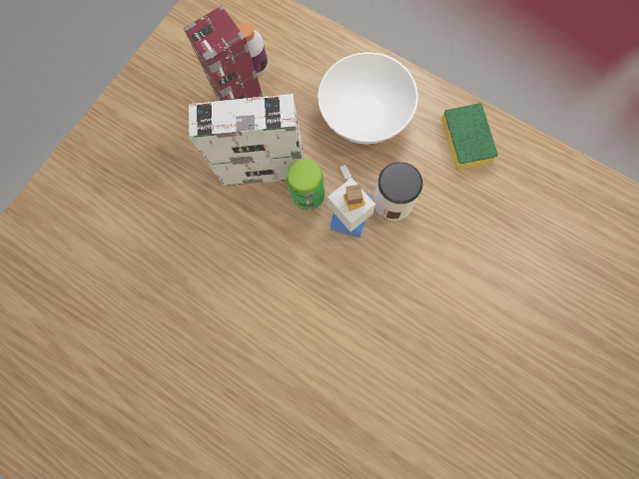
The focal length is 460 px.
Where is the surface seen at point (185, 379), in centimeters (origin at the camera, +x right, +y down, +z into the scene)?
(-23.4, 24.5, 80.4)

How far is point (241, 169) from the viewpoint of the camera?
815 millimetres

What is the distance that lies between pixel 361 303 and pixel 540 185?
1.319ft

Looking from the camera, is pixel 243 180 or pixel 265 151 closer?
pixel 265 151

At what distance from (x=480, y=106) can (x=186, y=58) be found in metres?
0.60

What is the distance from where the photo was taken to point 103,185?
89.8 cm

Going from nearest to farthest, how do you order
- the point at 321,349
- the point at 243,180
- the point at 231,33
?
the point at 231,33, the point at 321,349, the point at 243,180

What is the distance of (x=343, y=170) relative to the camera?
2.877 ft

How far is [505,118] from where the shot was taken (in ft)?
2.93

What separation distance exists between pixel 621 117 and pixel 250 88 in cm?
161.0

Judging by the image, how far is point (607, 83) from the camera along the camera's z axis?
5.970ft

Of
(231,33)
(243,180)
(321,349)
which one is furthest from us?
(243,180)

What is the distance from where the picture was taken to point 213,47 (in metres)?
0.73

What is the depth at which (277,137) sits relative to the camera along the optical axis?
708 millimetres

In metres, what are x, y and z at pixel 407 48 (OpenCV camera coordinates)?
(0.364, -0.787, 1.896)

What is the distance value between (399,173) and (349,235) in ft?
0.51

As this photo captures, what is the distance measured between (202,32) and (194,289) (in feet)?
1.44

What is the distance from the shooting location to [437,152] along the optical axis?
0.88 meters

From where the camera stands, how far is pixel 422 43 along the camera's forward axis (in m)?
1.90

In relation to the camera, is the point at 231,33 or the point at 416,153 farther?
the point at 416,153

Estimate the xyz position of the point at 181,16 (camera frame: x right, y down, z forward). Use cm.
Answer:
(-29.5, -47.6, 98.2)

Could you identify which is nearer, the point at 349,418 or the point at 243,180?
the point at 349,418

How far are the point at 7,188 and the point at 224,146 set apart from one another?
154.8cm
